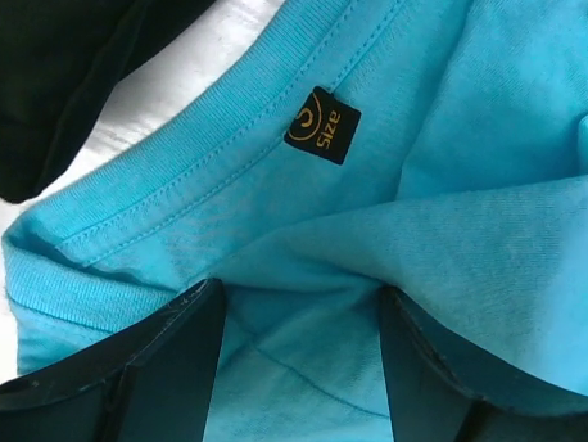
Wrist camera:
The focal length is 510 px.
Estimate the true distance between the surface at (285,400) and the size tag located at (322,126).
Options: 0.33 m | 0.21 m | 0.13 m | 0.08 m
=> 0.08 m
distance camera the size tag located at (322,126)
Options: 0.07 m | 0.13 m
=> 0.13 m
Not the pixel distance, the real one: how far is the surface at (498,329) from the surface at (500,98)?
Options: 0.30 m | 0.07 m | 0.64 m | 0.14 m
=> 0.07 m
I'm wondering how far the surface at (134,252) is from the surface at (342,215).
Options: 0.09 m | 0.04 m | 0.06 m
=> 0.06 m
